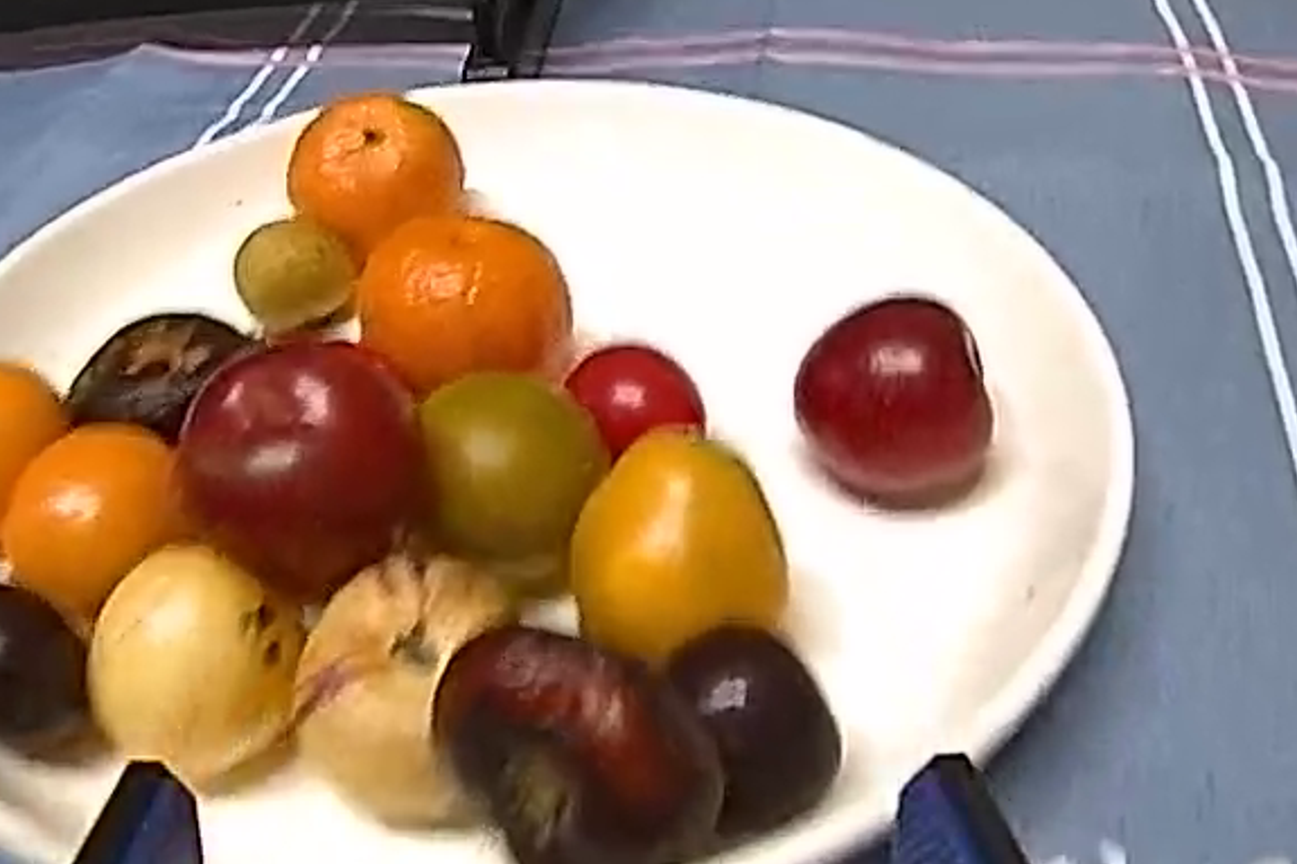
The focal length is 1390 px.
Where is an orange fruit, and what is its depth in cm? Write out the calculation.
Pixel: (456, 289)
Opposite edges: (357, 316), (564, 284)
Apparent size = sqrt((564 - 357)^2 + (316 - 284)^2) = 209 px
True size: about 4.3 cm
Depth = focal length * true size / apparent size = 1390 * 4.3 / 209 = 28.6 cm
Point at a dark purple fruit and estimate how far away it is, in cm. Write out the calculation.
Pixel: (569, 736)
Opposite edges: (487, 813), (672, 687)
Apparent size = sqrt((672 - 487)^2 + (813 - 687)^2) = 224 px
True size: about 3.0 cm
Depth = focal length * true size / apparent size = 1390 * 3.0 / 224 = 18.6 cm
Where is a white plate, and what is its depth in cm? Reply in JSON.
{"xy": [718, 226], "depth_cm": 33.6}
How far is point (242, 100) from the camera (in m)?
0.453
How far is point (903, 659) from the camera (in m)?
0.235
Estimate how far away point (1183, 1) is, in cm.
41.6
